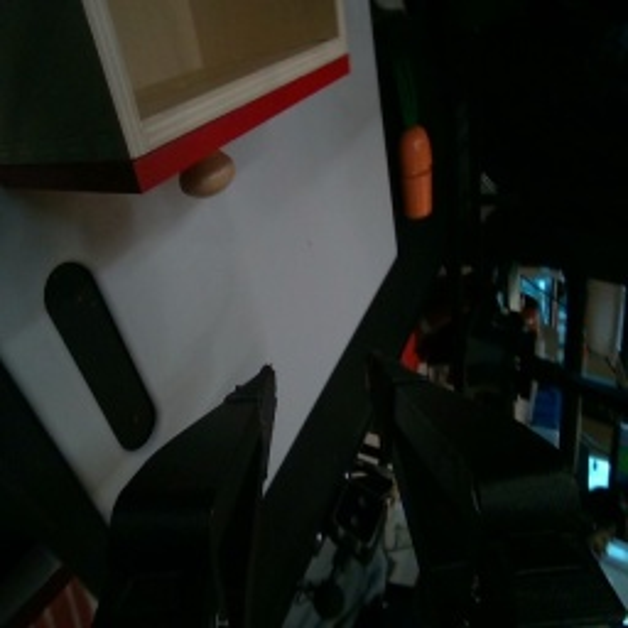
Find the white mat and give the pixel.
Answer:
(271,271)

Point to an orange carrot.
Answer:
[415,168]

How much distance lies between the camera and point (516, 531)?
0.071 meters
